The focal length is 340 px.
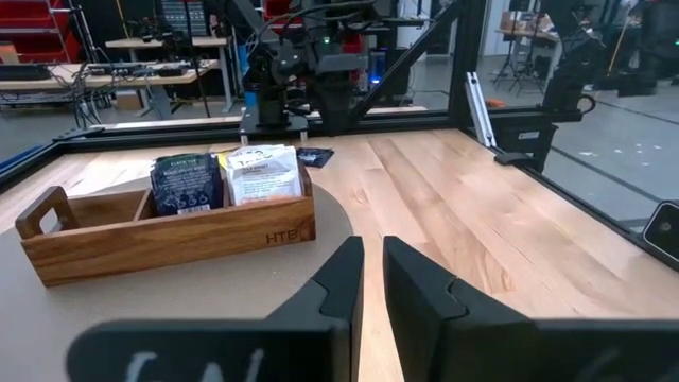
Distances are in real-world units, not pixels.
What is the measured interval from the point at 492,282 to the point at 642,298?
0.116 meters

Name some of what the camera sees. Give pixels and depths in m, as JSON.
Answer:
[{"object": "tray", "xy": [64, 244], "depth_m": 0.281}, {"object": "dark sachet", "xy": [188, 183], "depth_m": 0.344}]

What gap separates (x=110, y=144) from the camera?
1.950 ft

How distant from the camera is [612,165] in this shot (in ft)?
8.332

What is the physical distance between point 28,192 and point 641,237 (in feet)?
2.378

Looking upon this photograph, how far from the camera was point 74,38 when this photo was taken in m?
3.604

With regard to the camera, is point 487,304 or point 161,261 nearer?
point 487,304

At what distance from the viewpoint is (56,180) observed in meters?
0.485

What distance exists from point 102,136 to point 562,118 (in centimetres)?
90.9

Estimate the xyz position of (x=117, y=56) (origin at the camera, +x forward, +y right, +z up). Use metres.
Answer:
(3.408, -2.256, 1.377)

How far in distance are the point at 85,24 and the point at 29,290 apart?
4573 millimetres

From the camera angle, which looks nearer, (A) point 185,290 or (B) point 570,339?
(B) point 570,339

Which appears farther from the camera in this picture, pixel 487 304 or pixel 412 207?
pixel 412 207

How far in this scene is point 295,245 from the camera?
34.4cm

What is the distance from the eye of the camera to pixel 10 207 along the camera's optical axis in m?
0.420

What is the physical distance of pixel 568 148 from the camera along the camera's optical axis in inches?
112.55

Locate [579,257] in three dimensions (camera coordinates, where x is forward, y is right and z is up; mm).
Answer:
(324, 226, -60)

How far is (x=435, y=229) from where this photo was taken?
0.368m
